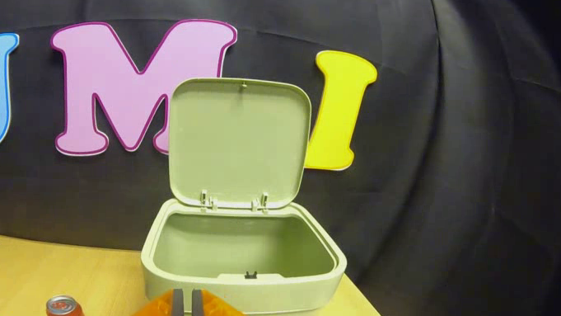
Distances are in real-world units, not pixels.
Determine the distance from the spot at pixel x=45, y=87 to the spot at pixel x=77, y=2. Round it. 21 cm
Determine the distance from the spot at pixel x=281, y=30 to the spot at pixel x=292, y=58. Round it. 6 cm
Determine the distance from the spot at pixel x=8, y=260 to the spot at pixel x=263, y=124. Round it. 74 cm
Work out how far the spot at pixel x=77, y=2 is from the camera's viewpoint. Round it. 31 cm
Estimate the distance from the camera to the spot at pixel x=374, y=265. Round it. 80 cm
